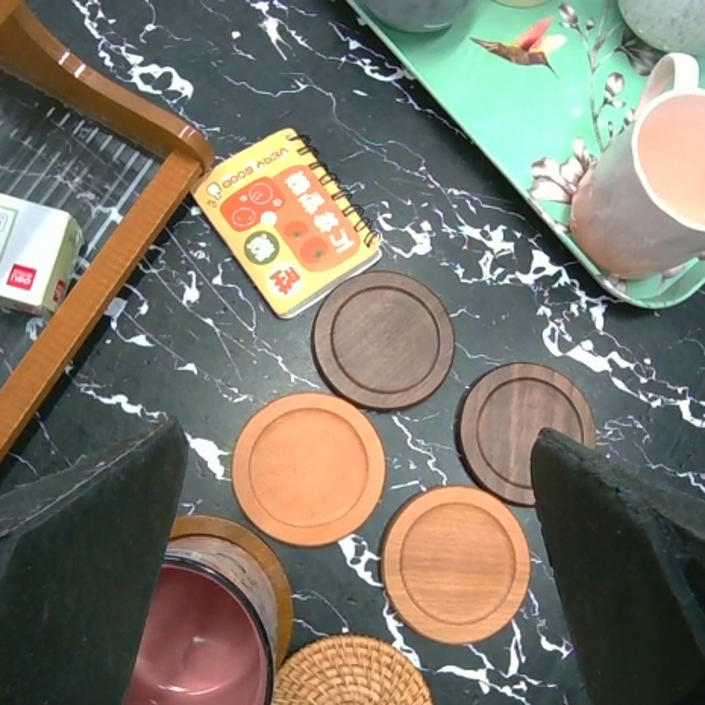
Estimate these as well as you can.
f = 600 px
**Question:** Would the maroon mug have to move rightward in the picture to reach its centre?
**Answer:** yes

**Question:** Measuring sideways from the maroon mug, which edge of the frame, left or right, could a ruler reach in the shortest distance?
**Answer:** left

